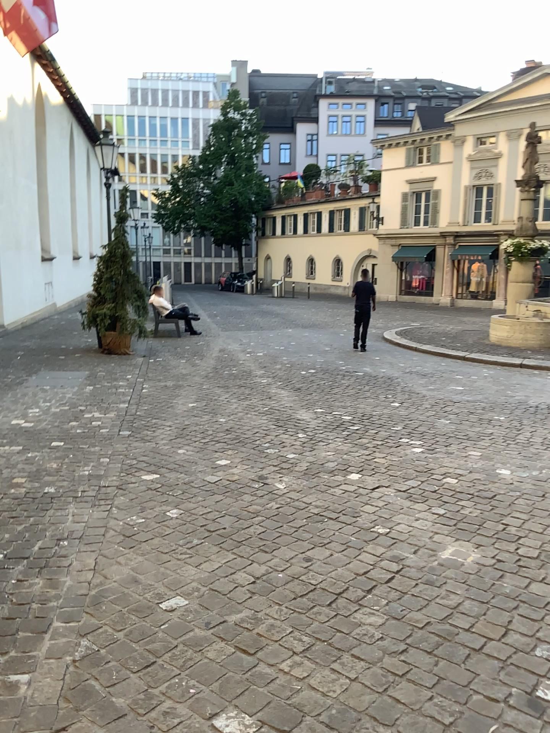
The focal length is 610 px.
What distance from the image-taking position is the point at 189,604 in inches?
95.6

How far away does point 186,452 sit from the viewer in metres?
4.62

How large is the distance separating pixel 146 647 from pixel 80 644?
0.77 ft

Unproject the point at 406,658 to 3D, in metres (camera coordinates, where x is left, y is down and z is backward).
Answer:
(-0.46, 1.03, -2.09)

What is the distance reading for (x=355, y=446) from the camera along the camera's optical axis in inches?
189

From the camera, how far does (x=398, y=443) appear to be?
4887mm

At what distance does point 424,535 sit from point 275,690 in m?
1.45

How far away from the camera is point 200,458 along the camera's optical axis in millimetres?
4492

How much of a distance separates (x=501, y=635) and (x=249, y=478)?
2094 millimetres

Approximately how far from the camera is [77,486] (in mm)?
3824

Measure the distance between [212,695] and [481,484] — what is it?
2.57 meters

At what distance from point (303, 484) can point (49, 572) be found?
1741mm

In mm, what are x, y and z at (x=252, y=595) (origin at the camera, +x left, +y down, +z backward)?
(89, 974, -2504)

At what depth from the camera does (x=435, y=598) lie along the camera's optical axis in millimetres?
2494

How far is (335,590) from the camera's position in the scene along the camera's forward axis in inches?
101

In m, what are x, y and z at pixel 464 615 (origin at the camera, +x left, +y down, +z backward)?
(-0.74, 1.00, -2.37)

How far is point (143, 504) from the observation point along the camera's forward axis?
11.6 ft
